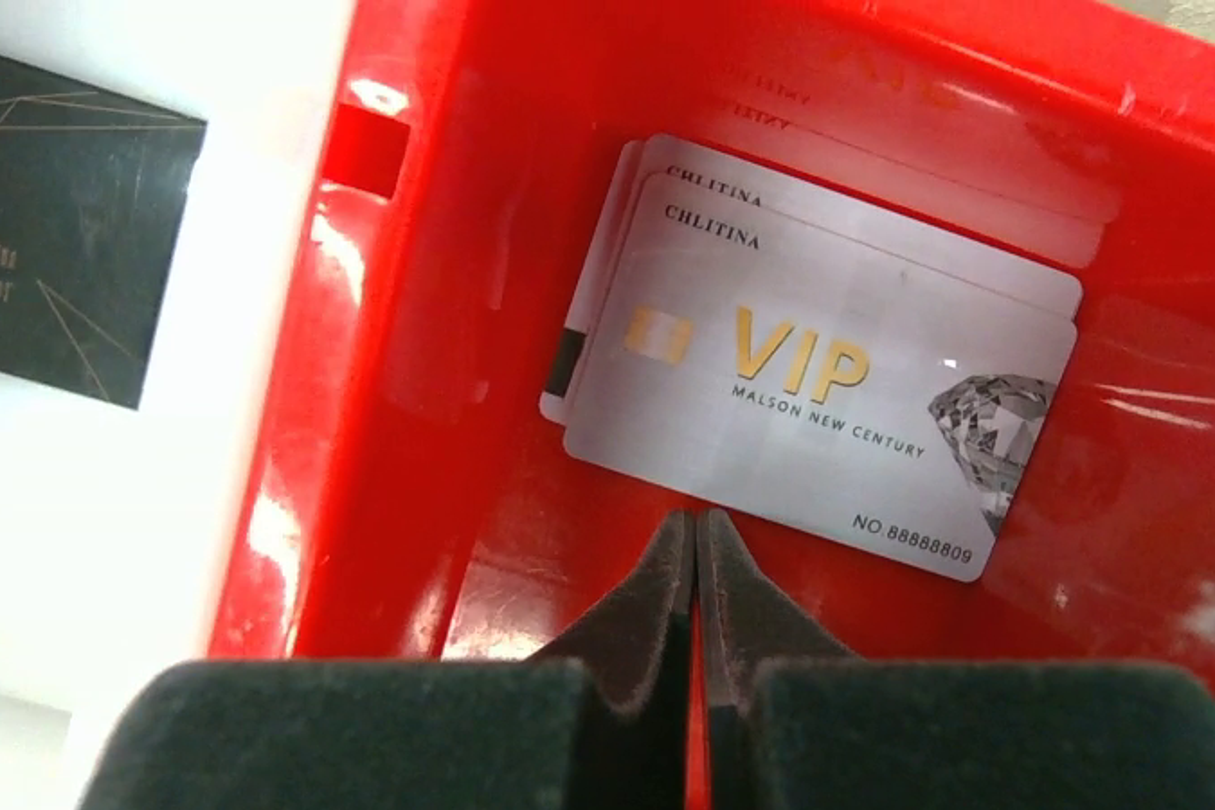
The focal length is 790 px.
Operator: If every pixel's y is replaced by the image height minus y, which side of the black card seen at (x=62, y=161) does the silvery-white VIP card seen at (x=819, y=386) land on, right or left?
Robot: Right
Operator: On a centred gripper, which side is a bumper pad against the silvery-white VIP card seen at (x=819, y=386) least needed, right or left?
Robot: Left
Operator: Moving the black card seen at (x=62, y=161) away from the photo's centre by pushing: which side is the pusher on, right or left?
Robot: Right
